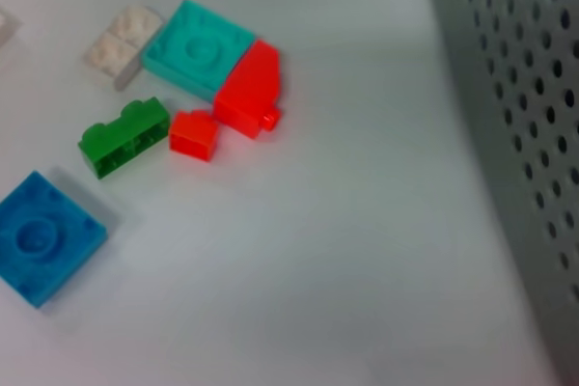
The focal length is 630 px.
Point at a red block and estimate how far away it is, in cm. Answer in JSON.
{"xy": [245, 102], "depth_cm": 22.8}
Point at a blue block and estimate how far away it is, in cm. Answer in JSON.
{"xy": [37, 237], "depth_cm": 20.2}
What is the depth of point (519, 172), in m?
0.213
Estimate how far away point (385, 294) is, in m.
0.220
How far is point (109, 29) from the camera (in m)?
0.237
